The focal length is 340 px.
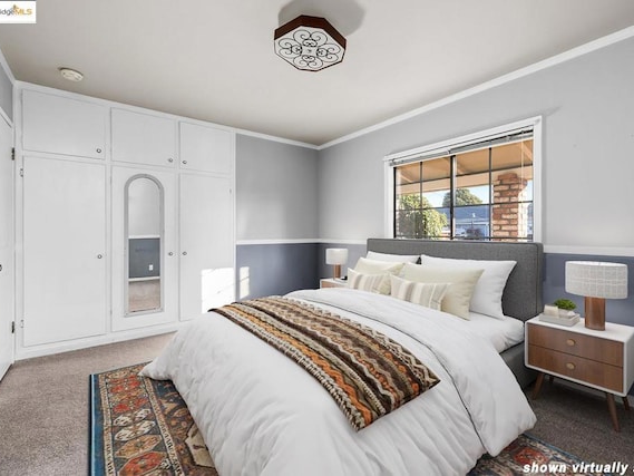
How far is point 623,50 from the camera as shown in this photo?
229 centimetres

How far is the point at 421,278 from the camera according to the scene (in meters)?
2.79

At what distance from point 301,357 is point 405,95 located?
2805 mm

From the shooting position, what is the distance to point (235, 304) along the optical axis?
8.63 feet

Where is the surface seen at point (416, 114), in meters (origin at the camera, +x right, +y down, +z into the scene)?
(1.10, -1.37, 3.71)

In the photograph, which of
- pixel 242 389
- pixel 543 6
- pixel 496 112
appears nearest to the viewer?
pixel 242 389

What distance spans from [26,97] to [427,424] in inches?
166

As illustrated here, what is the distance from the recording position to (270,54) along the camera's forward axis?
2.63 m

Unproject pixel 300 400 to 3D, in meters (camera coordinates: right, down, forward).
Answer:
(-0.07, 0.64, 1.33)

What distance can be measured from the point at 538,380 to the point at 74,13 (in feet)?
13.0

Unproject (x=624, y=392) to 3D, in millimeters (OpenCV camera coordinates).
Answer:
(1801, 907, 1939)

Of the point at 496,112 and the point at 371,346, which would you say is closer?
the point at 371,346

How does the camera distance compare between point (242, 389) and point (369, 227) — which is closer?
point (242, 389)

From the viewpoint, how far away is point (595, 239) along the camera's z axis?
2409mm

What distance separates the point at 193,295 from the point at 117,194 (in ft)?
4.68

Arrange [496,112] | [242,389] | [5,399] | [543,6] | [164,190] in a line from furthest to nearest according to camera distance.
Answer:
[164,190] → [496,112] → [5,399] → [543,6] → [242,389]

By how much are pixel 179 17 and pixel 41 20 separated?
932 mm

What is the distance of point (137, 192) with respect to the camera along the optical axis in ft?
12.4

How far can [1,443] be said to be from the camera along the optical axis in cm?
193

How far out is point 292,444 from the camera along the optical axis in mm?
1192

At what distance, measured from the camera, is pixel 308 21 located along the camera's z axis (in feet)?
6.80

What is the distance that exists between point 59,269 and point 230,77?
2492 mm

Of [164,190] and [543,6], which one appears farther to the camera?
[164,190]
